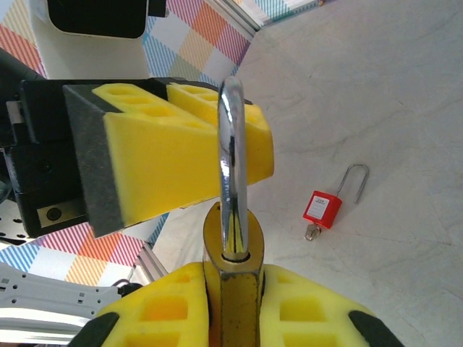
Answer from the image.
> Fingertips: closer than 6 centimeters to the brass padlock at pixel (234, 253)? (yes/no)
Yes
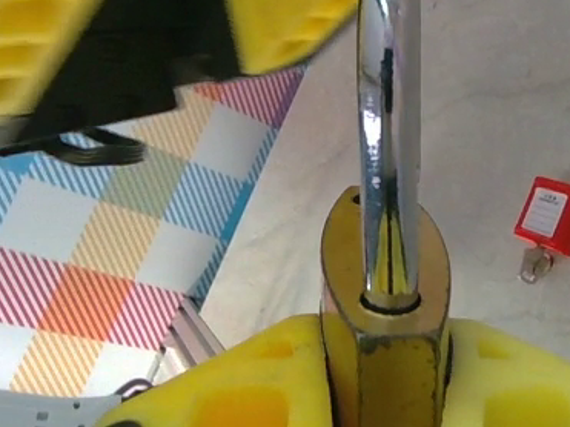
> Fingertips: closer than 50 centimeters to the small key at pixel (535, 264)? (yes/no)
Yes
